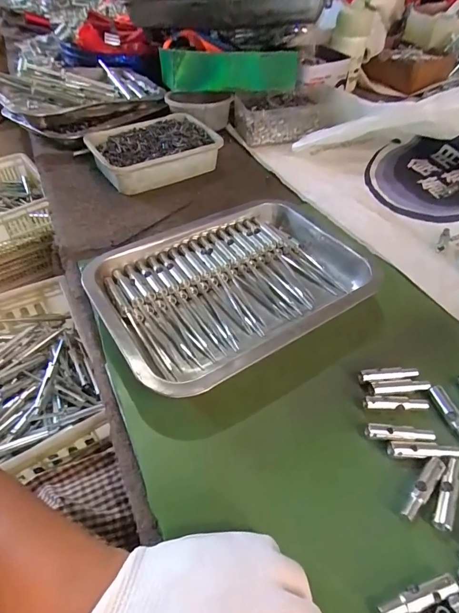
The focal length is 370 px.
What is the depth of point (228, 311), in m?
0.359
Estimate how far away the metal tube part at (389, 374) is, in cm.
32.3
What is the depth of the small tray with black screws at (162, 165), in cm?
55.8
